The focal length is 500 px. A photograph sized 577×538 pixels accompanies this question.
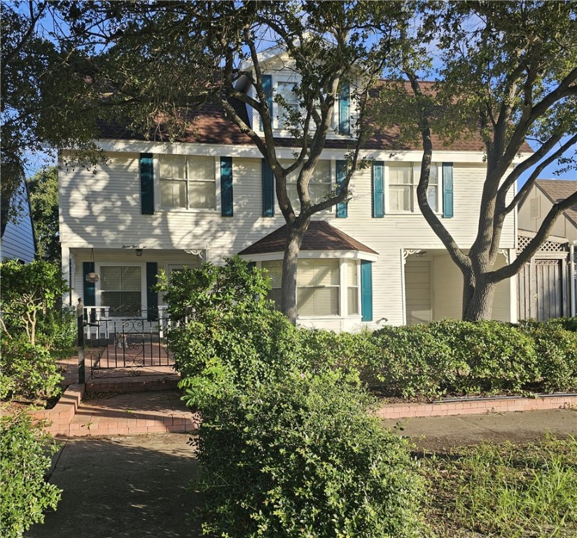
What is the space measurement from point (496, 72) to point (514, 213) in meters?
7.62

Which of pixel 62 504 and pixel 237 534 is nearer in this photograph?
pixel 237 534

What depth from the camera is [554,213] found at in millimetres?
9672

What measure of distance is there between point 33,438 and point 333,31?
8.03 meters

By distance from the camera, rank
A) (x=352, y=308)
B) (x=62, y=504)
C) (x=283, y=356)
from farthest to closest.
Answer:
(x=352, y=308) → (x=283, y=356) → (x=62, y=504)

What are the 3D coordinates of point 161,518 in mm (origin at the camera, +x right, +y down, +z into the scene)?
(-962, 1884, 3799)

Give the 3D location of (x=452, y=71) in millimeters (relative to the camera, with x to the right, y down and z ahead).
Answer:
(3283, -3971, 10078)

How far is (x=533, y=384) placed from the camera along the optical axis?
8.16 metres

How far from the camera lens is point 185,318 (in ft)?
22.9

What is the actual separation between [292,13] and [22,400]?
7511 mm

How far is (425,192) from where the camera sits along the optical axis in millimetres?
11852

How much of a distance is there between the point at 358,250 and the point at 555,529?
417 inches

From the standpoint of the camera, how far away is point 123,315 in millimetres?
14820

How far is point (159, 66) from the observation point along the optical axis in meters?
9.03

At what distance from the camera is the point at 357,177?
15008 millimetres

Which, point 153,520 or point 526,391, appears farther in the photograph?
point 526,391

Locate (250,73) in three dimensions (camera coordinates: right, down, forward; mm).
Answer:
(-745, -3809, 9805)

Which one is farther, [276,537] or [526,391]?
[526,391]

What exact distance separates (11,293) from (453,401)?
6595mm

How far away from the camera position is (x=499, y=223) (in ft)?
35.8

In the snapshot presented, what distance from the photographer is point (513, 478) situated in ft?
14.1

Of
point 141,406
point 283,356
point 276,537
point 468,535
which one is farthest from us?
point 141,406

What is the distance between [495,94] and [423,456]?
773 cm
